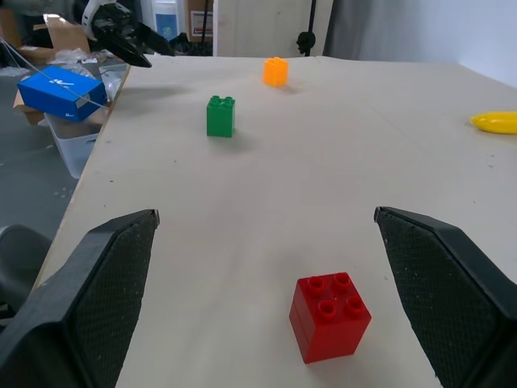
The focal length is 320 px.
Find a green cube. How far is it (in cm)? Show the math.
Position in the image: (220, 108)
Edges: (220, 99), (220, 136)
Size in pixels = 136 - 99 = 37 px
Real size: about 4.4 cm
Distance = focal length * real size / size in pixels = 320 * 4.4 / 37 = 38.1 cm
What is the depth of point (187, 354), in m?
0.177
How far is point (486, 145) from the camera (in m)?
0.421
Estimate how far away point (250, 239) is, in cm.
25.3
